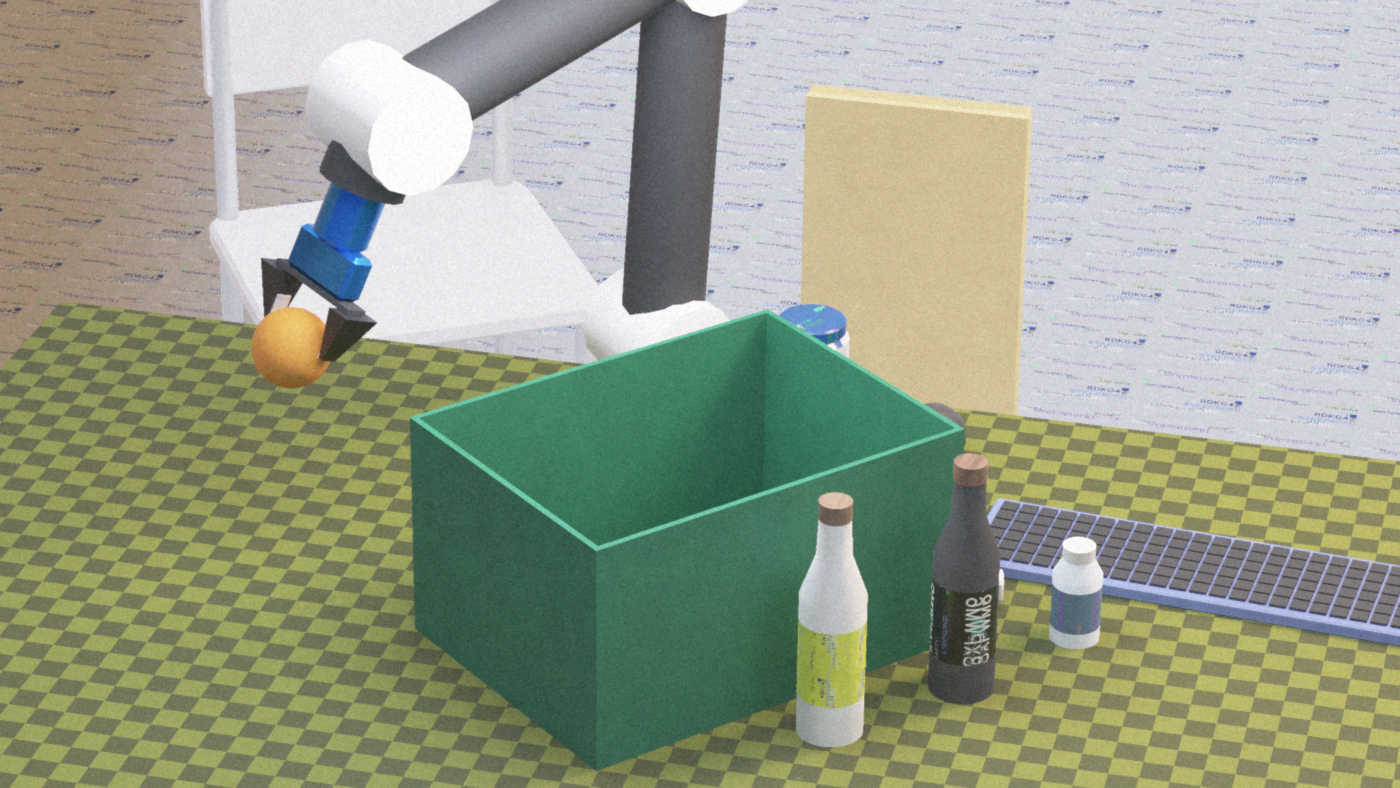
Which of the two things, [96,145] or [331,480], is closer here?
[331,480]

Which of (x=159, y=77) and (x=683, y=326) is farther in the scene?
(x=159, y=77)

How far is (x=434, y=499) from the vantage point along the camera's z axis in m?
3.774

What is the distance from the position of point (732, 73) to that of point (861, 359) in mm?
1737

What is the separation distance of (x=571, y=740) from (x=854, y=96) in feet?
6.198

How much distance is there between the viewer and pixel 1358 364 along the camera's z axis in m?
6.241

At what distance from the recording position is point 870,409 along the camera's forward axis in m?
3.869

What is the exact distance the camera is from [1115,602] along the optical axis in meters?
3.928

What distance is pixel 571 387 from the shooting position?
3.864m

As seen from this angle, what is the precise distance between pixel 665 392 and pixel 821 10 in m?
3.627

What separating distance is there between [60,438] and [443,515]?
1.977ft

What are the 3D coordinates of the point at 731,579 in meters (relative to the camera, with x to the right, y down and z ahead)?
(0.028, 0.162, 3.662)

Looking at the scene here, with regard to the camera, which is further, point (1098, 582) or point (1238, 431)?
point (1238, 431)

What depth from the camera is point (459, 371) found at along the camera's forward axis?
14.257 ft

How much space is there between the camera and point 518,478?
3869mm

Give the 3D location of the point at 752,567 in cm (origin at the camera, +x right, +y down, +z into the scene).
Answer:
(4.6, 15.2, 367.2)

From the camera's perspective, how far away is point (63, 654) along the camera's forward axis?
3824 millimetres

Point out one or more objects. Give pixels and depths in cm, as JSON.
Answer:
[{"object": "keyboard", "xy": [1207, 571], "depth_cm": 394.8}]
